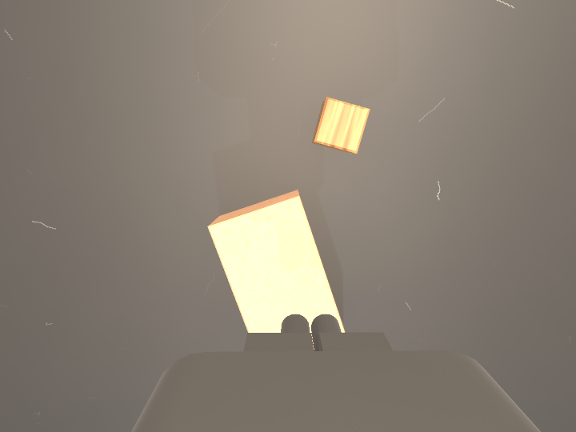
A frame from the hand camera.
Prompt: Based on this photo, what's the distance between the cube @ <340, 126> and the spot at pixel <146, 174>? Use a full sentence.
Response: A string stretched from the cube @ <340, 126> to the spot at pixel <146, 174> would measure 101 mm.

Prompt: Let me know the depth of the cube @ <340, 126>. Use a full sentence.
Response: In camera coordinates, the cube @ <340, 126> has a depth of 161 mm.

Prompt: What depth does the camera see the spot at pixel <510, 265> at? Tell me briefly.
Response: The depth at the spot at pixel <510, 265> is 193 mm.

